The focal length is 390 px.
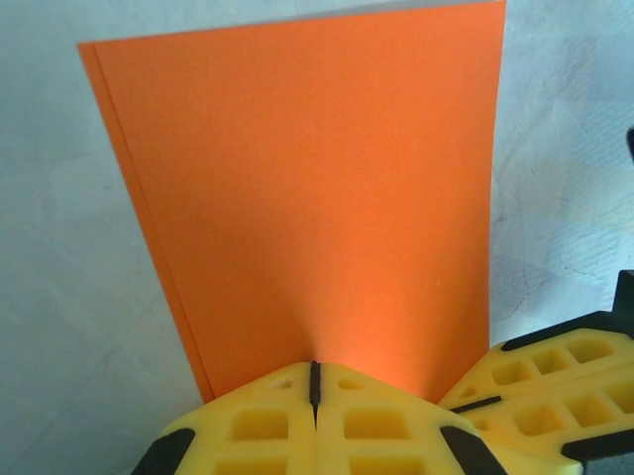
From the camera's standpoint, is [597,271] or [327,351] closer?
[327,351]

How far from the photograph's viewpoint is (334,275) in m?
0.09

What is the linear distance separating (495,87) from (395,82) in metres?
0.04

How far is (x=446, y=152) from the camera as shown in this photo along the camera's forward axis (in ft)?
0.34

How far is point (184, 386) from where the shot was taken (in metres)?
0.07

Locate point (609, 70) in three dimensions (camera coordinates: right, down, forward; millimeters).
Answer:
(124, -70, 160)

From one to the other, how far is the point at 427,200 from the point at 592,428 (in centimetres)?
6.9

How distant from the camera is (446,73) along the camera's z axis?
0.309 feet

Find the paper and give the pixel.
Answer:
[317, 198]

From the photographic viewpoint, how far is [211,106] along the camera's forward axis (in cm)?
6.1

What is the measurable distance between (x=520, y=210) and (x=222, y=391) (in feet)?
0.40

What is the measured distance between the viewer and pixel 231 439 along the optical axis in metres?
0.07

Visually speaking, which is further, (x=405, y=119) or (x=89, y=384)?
(x=405, y=119)

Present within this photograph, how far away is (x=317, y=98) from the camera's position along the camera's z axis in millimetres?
73

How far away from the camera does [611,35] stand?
151 millimetres

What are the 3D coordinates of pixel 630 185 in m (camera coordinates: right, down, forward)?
(0.191, -0.032, 0.230)

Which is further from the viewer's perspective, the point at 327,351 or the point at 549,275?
the point at 549,275

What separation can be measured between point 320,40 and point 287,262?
4.3 cm
